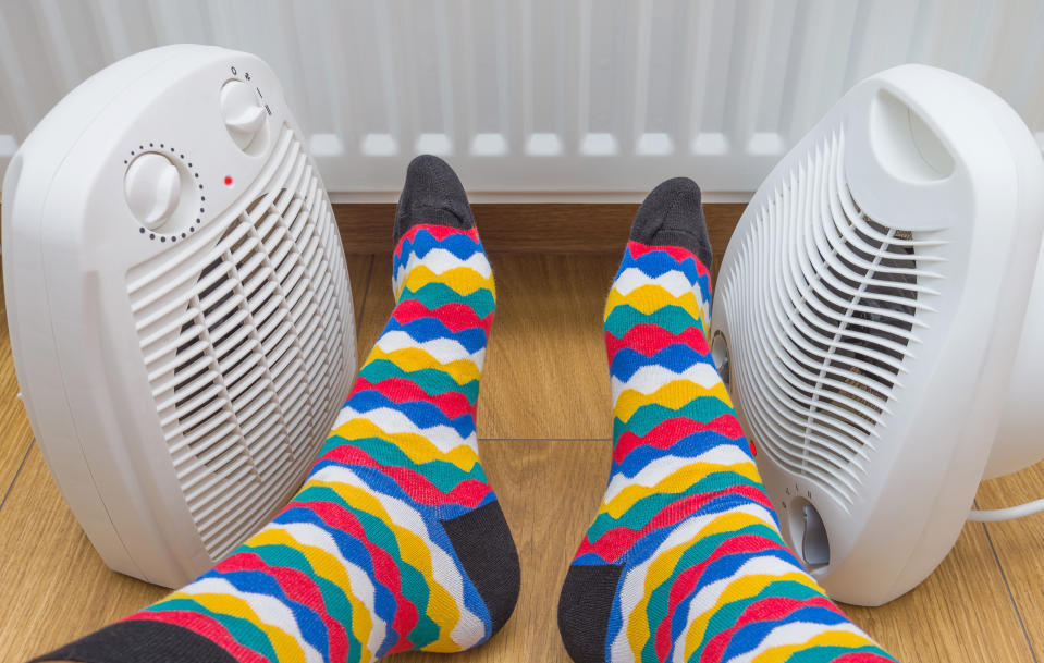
<question>Looking at the heater rotary dial at (152, 188), how wide is it in cm? Number only.</question>
<answer>4.0</answer>
<question>distance camera the heater rotary dial at (152, 188)
Answer in cm. Number only.</question>
<answer>69.5</answer>
